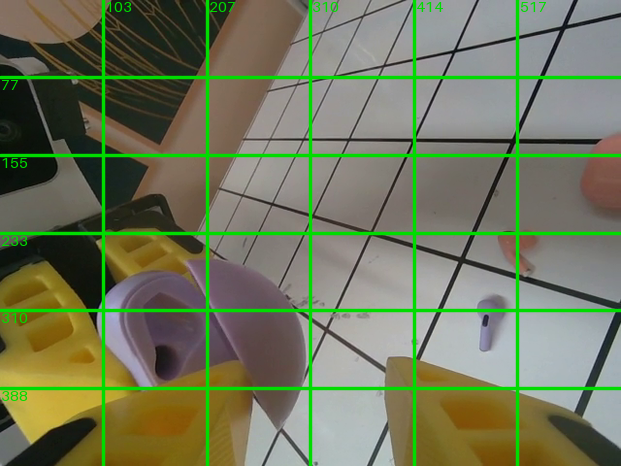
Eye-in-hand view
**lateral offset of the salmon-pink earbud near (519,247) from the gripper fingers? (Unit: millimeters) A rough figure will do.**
From here, 134 mm right.

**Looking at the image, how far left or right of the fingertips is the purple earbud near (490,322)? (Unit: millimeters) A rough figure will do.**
111 mm right, approximately.

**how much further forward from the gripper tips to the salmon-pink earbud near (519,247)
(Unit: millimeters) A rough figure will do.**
The salmon-pink earbud near (519,247): 152 mm.

